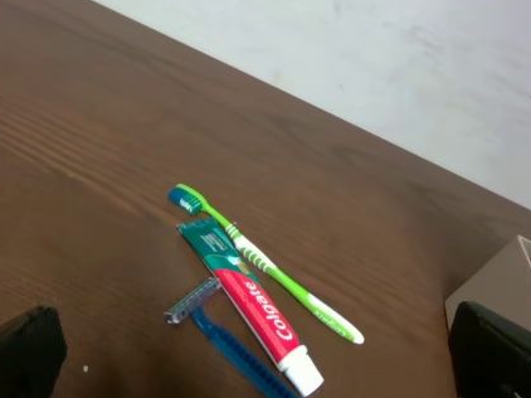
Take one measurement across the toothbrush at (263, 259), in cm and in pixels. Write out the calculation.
Real span ≈ 18.4 cm
Opposite edges: (173, 187), (363, 339)
Span in pixels = √((363 - 173)² + (339 - 187)²) = 243 px
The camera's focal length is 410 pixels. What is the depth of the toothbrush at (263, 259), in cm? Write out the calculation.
Depth = focal length · real span / span in pixels = 410 · 18.4 / 243 = 31.0 cm
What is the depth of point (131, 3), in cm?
58.2
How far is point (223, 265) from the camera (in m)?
0.285
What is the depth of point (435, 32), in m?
0.509
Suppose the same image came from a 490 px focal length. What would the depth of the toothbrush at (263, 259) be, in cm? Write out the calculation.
Depth = focal length · real span / span in pixels = 490 · 18.4 / 243 = 37.1 cm
